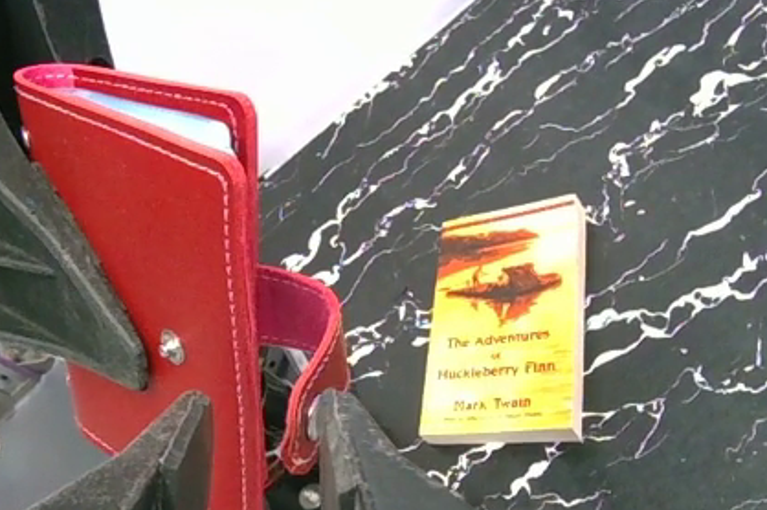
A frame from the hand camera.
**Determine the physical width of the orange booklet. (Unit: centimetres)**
Around 11 cm, I'd say.

